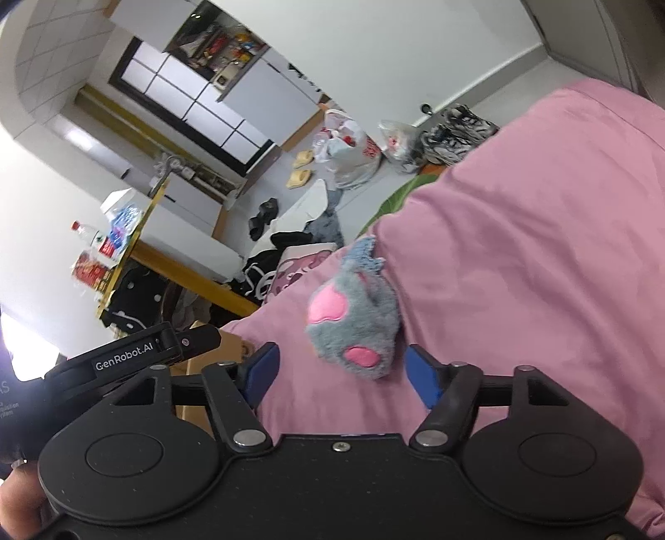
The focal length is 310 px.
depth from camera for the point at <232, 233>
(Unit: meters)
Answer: Approx. 2.378 m.
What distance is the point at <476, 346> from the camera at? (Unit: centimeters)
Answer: Approx. 20.1 cm.
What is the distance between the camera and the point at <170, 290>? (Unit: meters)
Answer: Approx. 1.328 m.
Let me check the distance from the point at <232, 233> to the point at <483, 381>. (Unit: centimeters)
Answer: Approx. 249.9 cm.
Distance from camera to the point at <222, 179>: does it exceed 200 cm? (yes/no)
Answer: Yes.
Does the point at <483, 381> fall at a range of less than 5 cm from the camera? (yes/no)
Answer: No.
